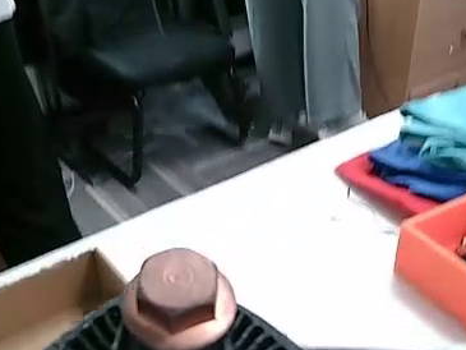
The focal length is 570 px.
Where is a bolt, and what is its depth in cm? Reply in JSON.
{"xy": [175, 279], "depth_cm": 11.7}
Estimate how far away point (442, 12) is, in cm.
168.9
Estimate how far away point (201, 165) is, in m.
1.843
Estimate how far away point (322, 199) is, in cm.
57.2
